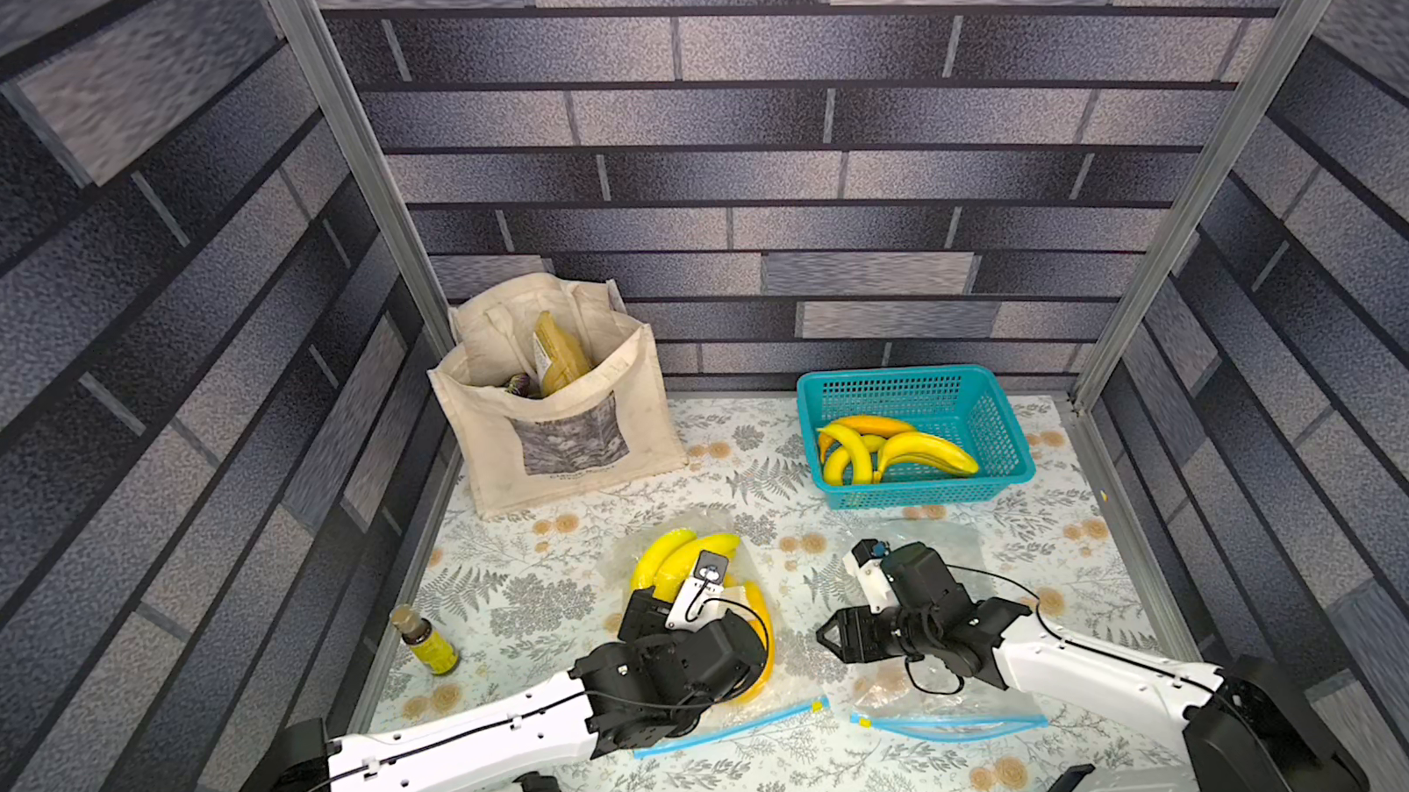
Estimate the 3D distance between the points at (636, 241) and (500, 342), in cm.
27.1
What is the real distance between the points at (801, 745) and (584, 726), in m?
0.416
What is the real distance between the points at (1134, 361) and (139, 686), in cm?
140.4
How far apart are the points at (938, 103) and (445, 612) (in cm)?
101.5
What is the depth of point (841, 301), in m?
1.104
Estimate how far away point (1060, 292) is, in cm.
110.1
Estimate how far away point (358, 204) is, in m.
0.918
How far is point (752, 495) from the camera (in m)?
1.091
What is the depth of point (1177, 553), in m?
1.007
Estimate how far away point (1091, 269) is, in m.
1.066
